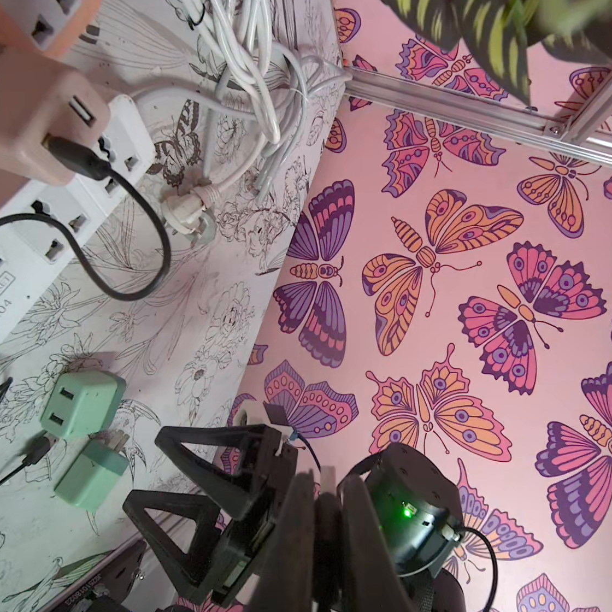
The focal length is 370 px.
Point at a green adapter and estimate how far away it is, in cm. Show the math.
Location: (86, 393)
Opposite edges: (53, 391), (112, 417)
Span in pixels = sqrt((112 - 53)^2 + (417 - 391)^2) = 64 px
Physical span: about 4.7 cm
Distance from the camera = focal length * physical span / span in pixels = 370 * 4.7 / 64 = 27.2 cm
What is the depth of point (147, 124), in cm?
28.0
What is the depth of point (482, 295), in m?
0.636
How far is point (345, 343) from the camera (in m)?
0.671
